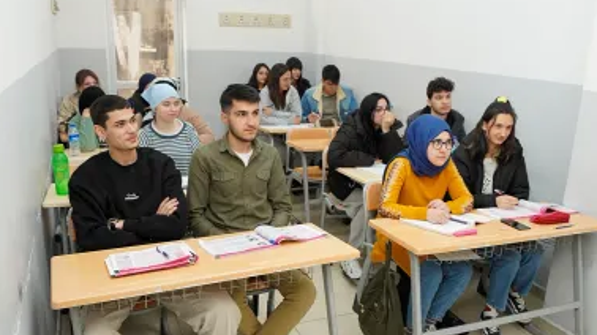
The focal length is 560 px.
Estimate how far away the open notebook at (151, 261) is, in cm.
199.7
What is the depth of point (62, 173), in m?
2.812
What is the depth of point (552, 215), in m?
2.773
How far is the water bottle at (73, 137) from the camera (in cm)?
362.6
